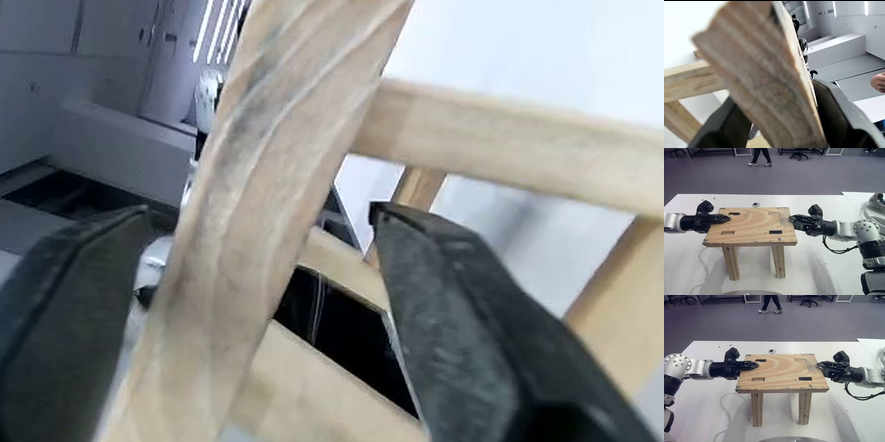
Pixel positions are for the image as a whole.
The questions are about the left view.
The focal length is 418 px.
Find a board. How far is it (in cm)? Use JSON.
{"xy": [252, 204], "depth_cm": 9.6}
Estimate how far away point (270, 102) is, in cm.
9.4
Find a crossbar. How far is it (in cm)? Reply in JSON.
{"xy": [526, 151], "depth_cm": 10.5}
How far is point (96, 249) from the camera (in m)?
0.07
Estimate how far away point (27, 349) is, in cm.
5.6
